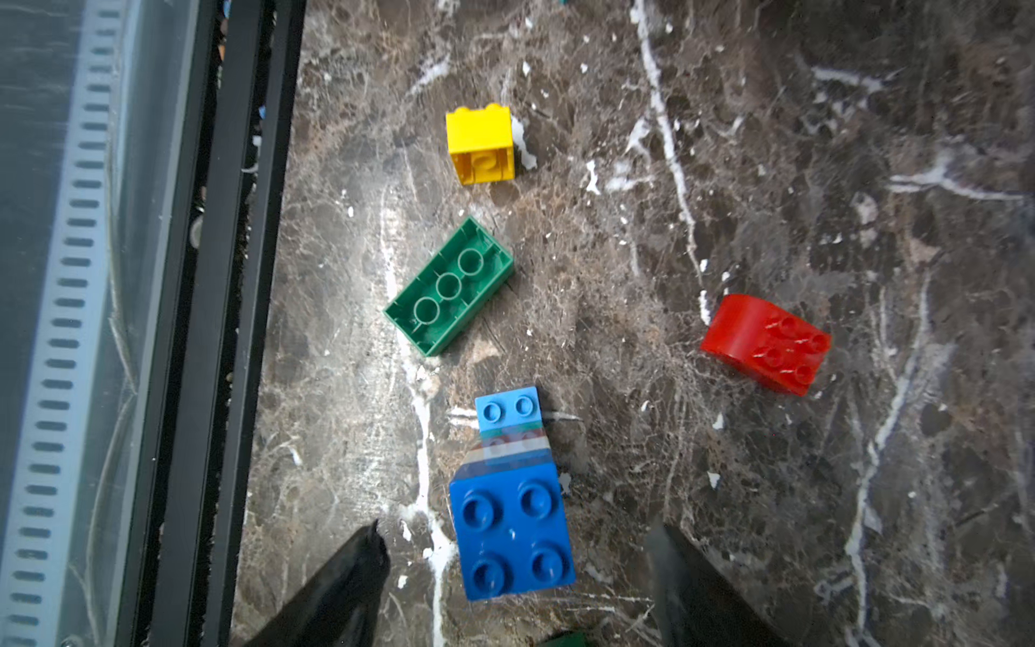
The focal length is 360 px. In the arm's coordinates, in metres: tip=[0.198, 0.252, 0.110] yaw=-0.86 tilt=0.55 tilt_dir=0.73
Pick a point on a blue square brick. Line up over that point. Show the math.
Blue square brick: pixel (513, 537)
Spot straight below the gripper: (515, 528)
Error right in the picture ~ 0.000 m
Error up in the picture ~ -0.003 m
Picture right, in the arm's axes = (cos(yaw), sin(yaw)) = (cos(-0.86), sin(-0.86)) = (0.652, -0.758)
Picture up, in the arm's axes = (-sin(yaw), cos(yaw)) = (0.758, 0.652)
Move = error right * picture right + error up * picture up = 0.000 * (0.652, -0.758) + (-0.003) * (0.758, 0.652) = (-0.002, -0.002) m
Goal = tip + move = (0.198, 0.252) + (-0.002, -0.002) = (0.196, 0.250) m
Length of the move = sqrt((-0.002)**2 + (-0.002)**2) = 0.003 m
Already lined up (within 0.02 m)? 0.003 < 0.02, so yes
